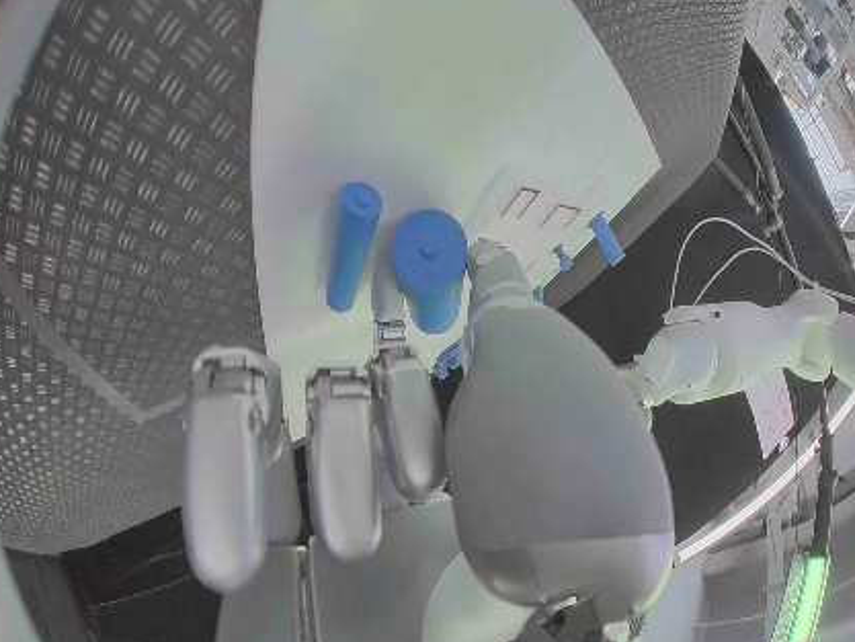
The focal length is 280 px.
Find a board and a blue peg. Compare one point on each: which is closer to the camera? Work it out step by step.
Board: pixel (462, 31), depth: about 6.3 cm
Blue peg: pixel (355, 243), depth: about 9.0 cm
Comparison: 6.3 < 9.0
Answer: board
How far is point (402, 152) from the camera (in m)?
0.090
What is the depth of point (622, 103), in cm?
12.6
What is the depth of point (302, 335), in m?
0.141
